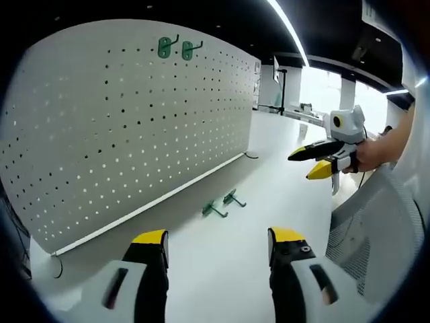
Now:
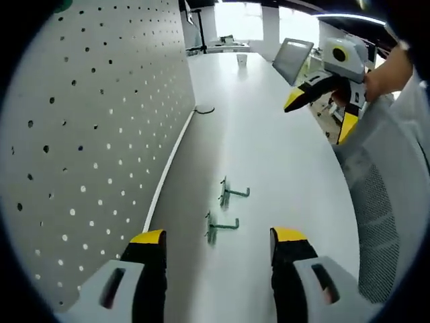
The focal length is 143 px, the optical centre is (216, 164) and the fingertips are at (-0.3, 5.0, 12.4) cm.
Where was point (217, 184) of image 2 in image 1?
[228, 191]
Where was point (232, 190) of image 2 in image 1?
[235, 198]
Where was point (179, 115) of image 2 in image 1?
[227, 151]
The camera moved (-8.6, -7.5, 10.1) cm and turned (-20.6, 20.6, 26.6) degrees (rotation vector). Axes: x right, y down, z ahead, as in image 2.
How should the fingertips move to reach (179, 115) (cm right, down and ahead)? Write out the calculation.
In image 1: (227, 151)
Lens distortion: too large to triangulate
Estimated depth ≈ 28.8 cm
Right of the camera ≈ -8.0 cm
Down from the camera ≈ -10.6 cm
From the fingertips = (right, down, depth) − fingertips = (-8.0, -10.6, 28.8) − (-0.3, 5.0, 12.4) = (-7.7, -15.6, 16.4) cm
Between the fingers? no
